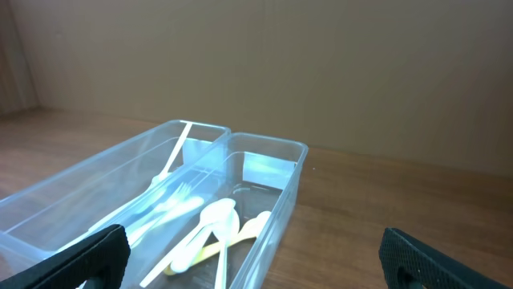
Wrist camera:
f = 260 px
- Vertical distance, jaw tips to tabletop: 19.4 centimeters
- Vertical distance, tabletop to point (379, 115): 9.5 centimeters
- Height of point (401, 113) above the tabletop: 10.5 centimeters
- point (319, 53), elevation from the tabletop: 21.5 centimeters
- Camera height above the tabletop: 26.5 centimeters
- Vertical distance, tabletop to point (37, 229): 3.2 centimeters
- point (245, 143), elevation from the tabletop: 8.4 centimeters
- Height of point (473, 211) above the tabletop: 0.0 centimeters
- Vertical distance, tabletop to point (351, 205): 0.0 centimeters
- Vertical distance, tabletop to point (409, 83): 16.7 centimeters
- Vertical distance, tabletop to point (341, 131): 4.7 centimeters
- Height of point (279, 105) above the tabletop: 9.3 centimeters
